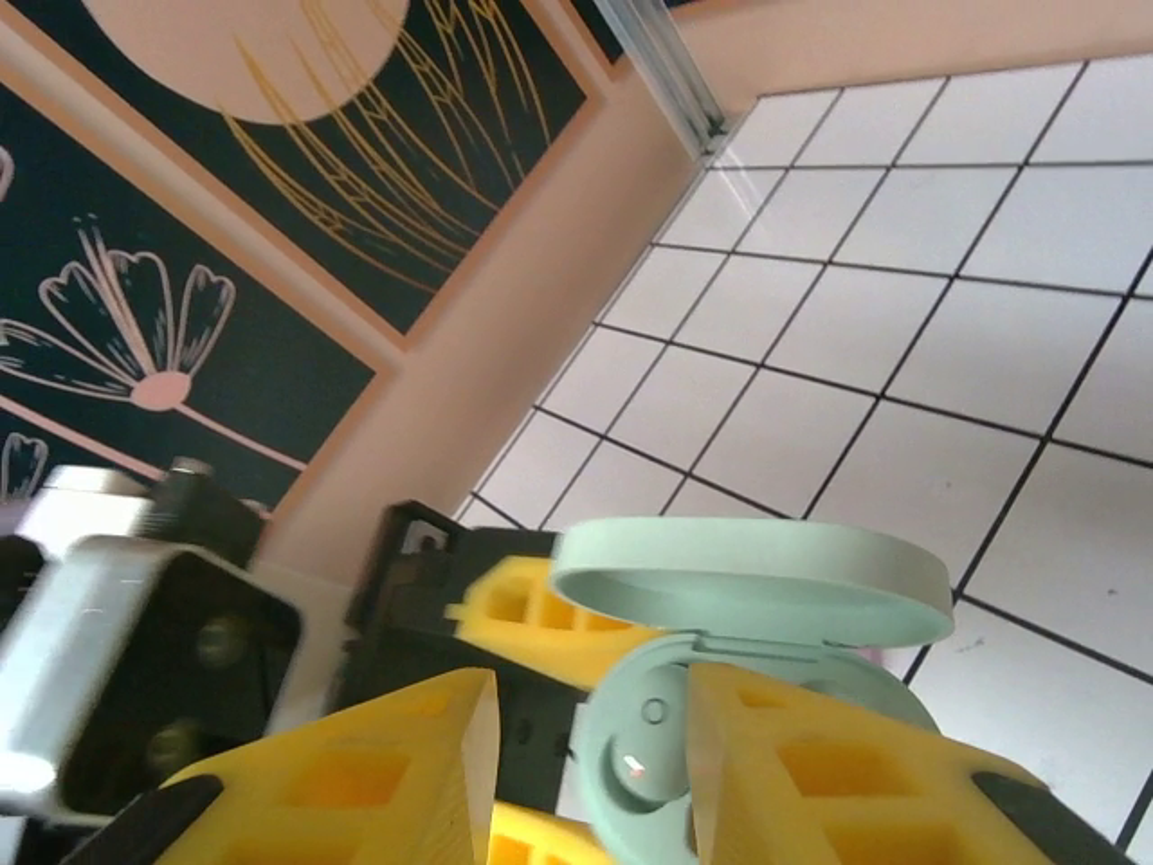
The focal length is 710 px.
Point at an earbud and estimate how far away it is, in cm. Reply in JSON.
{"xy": [651, 766], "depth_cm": 11.8}
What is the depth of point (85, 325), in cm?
51.7
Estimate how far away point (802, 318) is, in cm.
53.5
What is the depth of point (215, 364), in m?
0.577
